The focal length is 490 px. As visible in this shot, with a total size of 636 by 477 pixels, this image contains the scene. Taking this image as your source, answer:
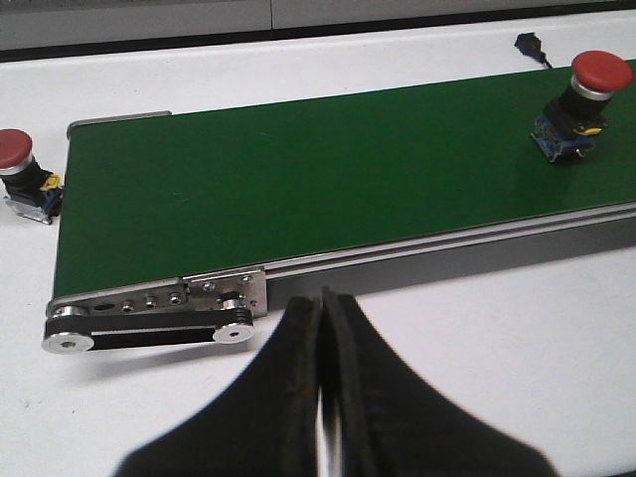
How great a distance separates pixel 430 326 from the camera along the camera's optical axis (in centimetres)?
36.4

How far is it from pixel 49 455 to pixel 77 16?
420 millimetres

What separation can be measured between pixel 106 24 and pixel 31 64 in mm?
93

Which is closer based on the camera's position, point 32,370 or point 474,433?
point 474,433

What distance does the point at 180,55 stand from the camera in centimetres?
54.5

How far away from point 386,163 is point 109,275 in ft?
0.676

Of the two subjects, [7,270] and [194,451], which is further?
[7,270]

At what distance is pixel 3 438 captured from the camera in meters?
0.312

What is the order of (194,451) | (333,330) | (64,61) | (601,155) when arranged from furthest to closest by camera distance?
(64,61) > (601,155) > (333,330) > (194,451)

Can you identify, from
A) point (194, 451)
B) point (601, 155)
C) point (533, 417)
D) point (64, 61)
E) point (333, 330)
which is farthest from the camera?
point (64, 61)

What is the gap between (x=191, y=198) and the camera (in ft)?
1.128

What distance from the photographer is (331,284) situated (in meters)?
0.383

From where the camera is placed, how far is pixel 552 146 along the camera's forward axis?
362 mm

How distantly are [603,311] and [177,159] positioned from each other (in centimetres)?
34.3

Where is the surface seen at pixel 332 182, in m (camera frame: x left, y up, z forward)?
(-0.010, 0.025, 0.356)

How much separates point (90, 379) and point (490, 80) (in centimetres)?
39.1

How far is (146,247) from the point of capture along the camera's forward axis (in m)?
0.318

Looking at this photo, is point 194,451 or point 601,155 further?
point 601,155

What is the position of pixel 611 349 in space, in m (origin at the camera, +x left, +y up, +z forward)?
(-0.213, -0.097, 0.357)

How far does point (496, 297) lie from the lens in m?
0.379

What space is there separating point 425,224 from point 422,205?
16 mm

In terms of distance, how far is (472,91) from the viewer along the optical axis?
1.368 feet

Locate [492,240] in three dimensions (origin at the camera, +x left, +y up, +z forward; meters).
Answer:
(-0.124, -0.017, 0.349)
